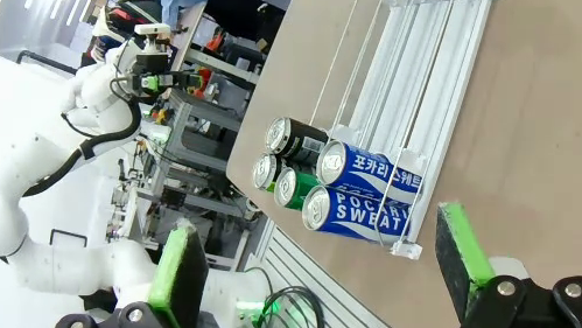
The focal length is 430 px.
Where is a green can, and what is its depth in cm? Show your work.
Location: (295, 186)
Edges: (289, 208), (300, 173)
Size in the image = √((300 - 289)² + (208 - 173)²) = 37 px
True size ≈ 4.8 cm
Depth = focal length · true size / size in the image = 430 · 4.8 / 37 = 55.8 cm
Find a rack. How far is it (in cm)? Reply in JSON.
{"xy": [416, 70], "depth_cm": 62.0}
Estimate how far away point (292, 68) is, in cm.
97.7
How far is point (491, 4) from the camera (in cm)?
55.2
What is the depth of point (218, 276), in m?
0.955
